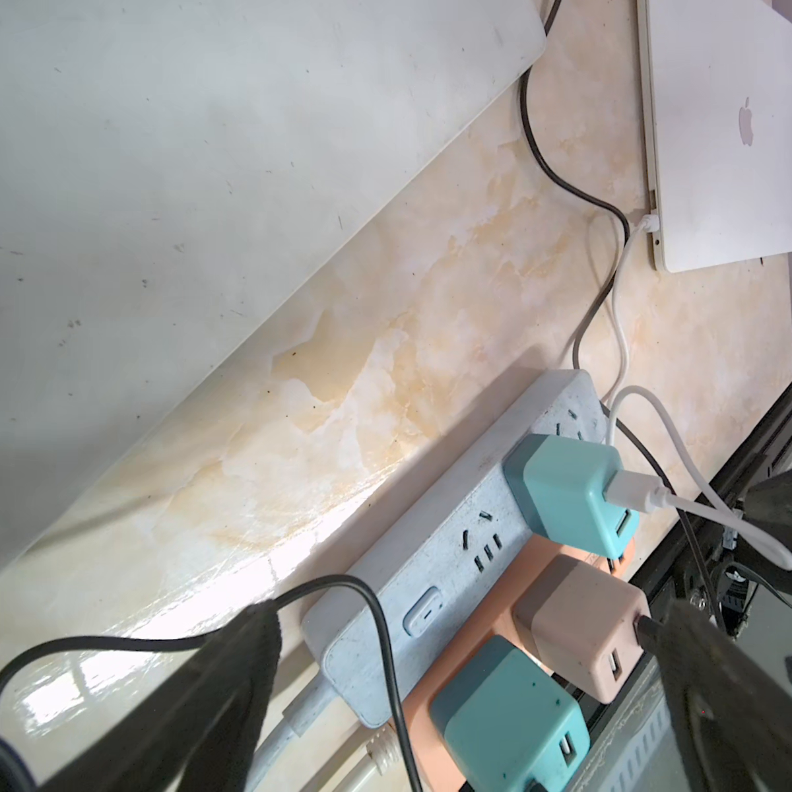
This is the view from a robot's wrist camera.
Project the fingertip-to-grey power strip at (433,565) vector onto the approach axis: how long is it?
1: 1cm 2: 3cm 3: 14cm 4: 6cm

4

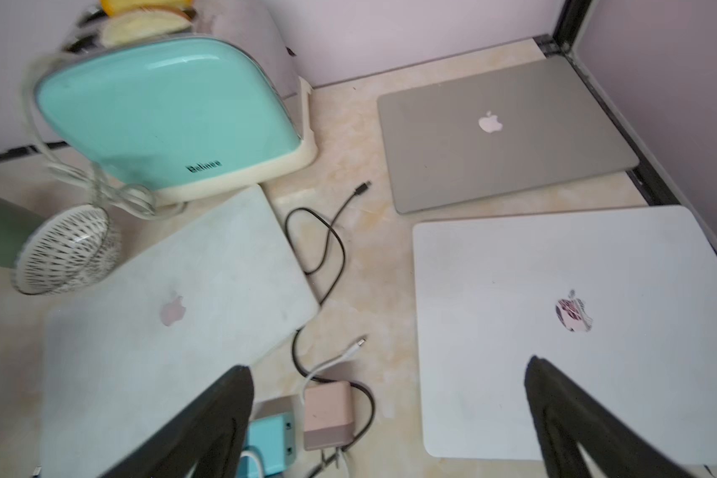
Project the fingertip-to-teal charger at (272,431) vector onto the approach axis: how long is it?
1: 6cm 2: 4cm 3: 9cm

3

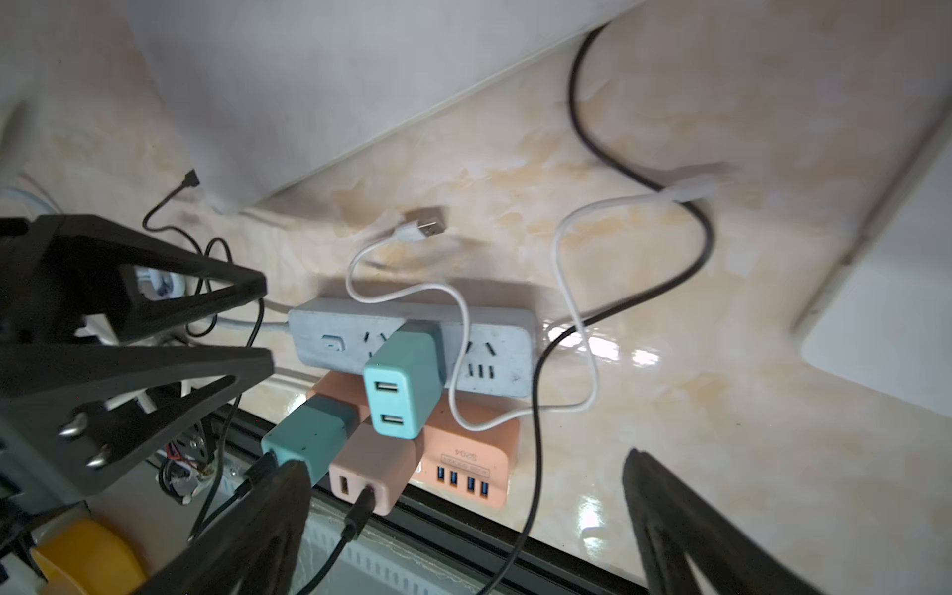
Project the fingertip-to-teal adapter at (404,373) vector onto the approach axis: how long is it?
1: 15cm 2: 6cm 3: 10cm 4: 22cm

2

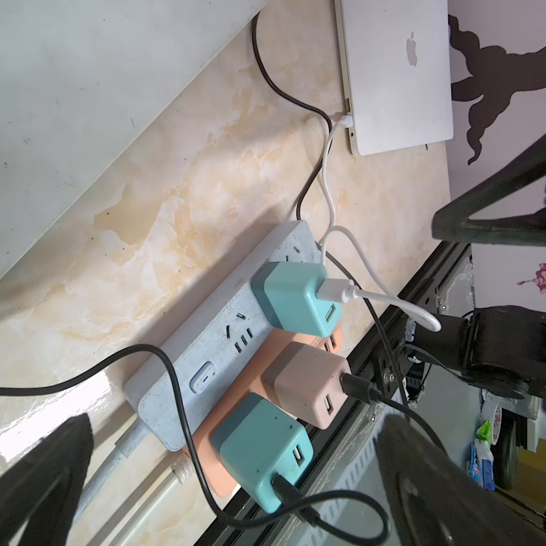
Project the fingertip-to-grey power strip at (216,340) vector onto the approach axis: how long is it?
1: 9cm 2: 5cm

1

